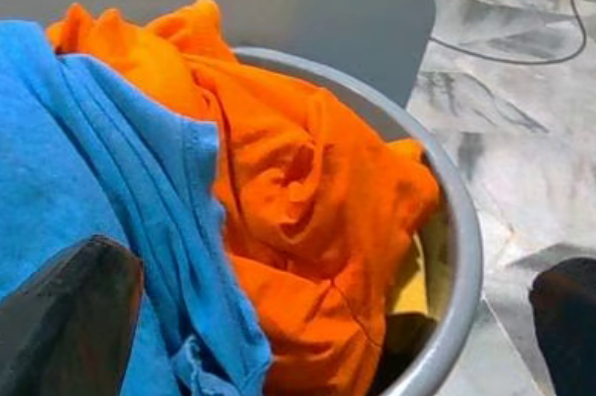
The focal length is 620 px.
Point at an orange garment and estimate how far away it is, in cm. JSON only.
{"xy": [324, 201], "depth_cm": 29.4}
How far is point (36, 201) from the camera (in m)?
0.248
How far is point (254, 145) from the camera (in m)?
0.295
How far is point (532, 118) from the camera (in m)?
1.360
